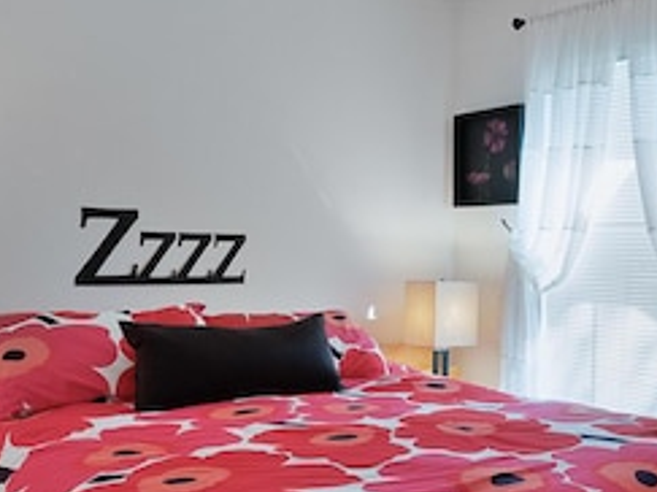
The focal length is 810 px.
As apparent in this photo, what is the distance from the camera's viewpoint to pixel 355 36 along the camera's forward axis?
12.8 feet

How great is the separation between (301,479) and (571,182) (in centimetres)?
224

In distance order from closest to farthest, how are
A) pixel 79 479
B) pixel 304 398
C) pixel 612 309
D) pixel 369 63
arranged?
pixel 79 479, pixel 304 398, pixel 612 309, pixel 369 63

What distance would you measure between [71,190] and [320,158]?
111 cm

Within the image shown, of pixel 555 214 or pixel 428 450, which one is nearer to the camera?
pixel 428 450

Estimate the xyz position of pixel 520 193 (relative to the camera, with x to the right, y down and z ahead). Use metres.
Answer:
(0.92, -0.25, 3.70)

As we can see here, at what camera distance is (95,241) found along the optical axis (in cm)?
325

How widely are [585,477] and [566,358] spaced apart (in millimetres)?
2004

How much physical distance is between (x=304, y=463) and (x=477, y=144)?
8.48 feet

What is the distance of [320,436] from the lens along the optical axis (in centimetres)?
207

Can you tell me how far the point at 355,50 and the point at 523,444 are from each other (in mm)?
2477

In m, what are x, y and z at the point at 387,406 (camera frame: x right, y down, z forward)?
(0.19, 0.49, 2.45)

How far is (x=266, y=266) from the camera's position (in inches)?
143

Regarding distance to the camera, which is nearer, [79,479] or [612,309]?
[79,479]

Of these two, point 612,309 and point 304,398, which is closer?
point 304,398

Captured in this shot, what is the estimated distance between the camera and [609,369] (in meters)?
3.30

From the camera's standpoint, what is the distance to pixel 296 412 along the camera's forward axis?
2.41 metres

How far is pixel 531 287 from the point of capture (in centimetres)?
364

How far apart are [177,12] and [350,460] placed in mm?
2262

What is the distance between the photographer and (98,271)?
10.7ft

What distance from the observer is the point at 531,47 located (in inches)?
145

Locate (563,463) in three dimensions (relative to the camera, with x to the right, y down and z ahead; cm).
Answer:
(51, 47, 168)

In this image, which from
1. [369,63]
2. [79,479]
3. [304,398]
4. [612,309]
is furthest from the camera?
[369,63]
